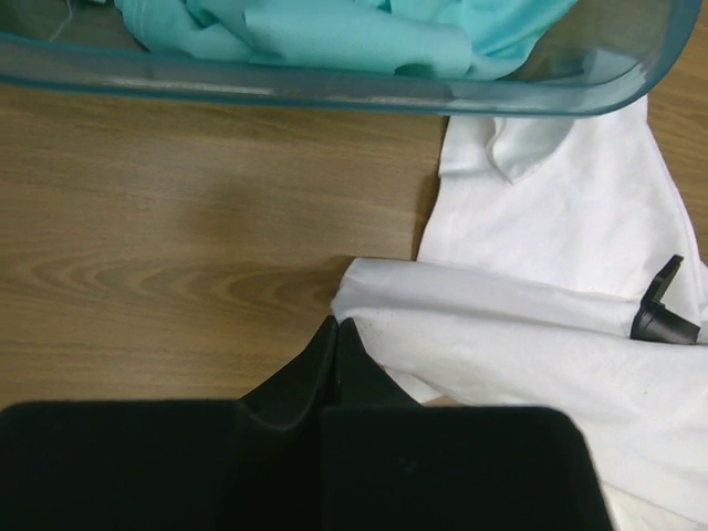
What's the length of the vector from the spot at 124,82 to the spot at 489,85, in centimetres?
Somewhere around 14.6 centimetres.
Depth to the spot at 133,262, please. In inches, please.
9.0 inches from the camera.
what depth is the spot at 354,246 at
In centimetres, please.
About 26.6 centimetres from the camera.
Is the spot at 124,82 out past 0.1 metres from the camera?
Yes
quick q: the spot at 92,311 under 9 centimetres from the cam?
No
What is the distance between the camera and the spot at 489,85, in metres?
0.191 metres.
